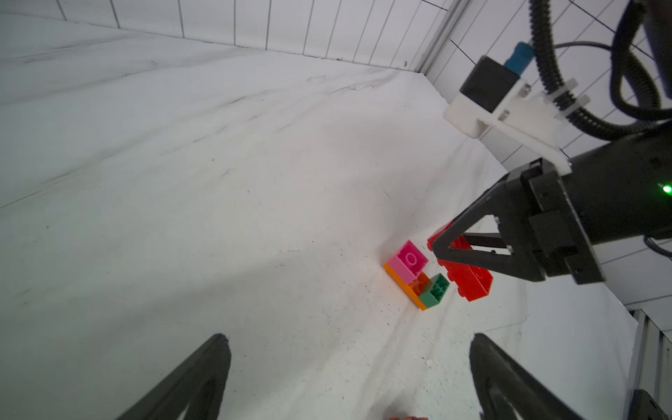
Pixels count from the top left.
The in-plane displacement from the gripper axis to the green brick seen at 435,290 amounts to 9 centimeters right and 10 centimeters down.
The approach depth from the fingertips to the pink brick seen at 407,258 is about 15 centimeters.
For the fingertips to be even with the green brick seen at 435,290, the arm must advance 13 centimeters.
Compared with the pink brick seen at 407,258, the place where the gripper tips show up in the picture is lower.
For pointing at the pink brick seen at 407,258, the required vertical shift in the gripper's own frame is down.
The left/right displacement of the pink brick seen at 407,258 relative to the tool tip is 6 centimeters right.
